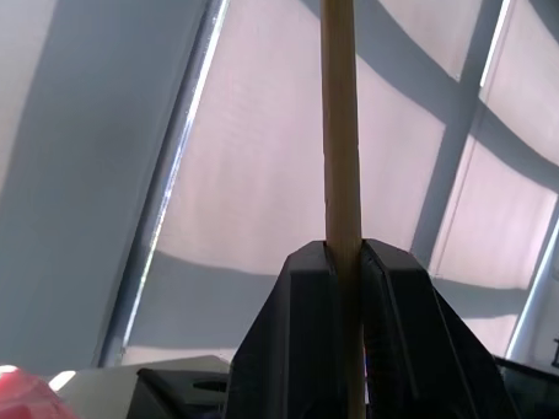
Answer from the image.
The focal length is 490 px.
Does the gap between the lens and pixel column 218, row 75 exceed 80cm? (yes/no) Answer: yes
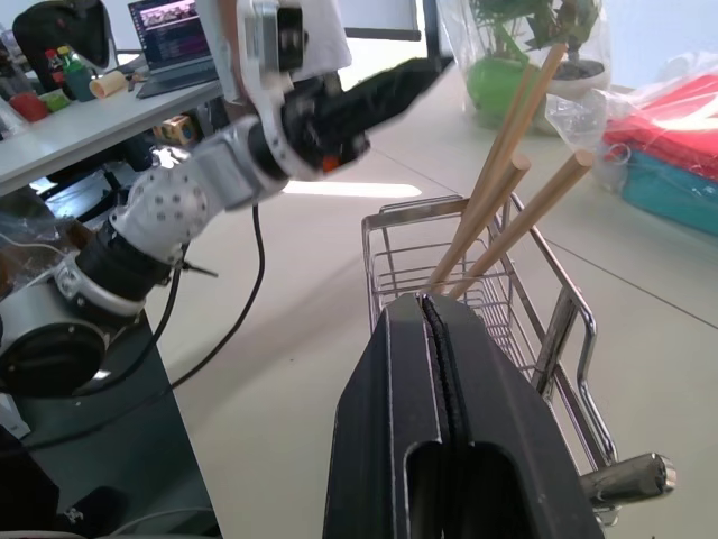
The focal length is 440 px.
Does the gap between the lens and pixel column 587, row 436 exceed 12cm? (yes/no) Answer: yes
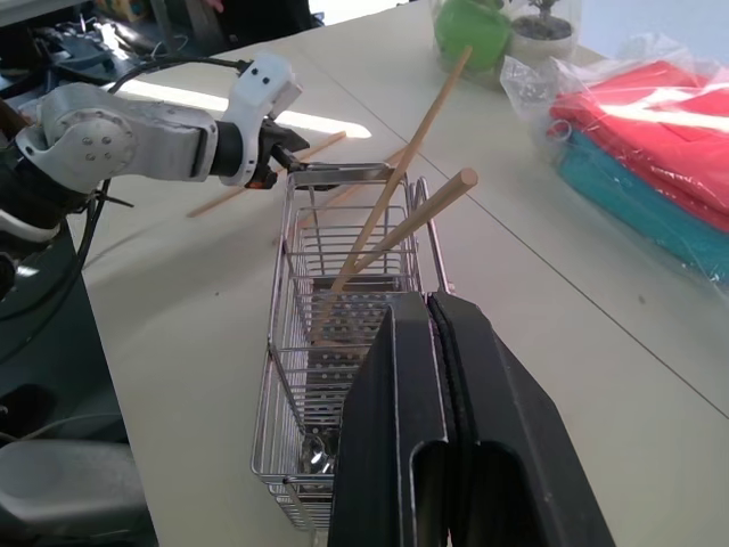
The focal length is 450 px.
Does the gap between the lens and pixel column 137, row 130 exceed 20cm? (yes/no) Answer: yes
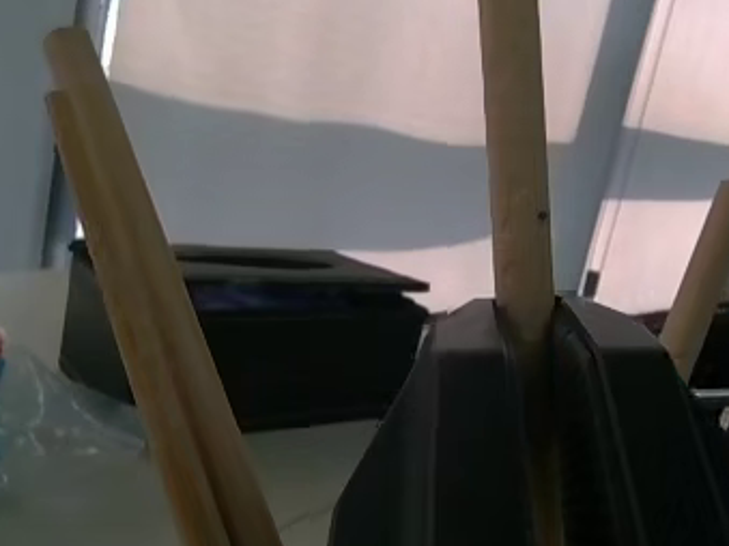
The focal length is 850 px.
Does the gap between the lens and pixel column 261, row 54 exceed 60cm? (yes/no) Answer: yes
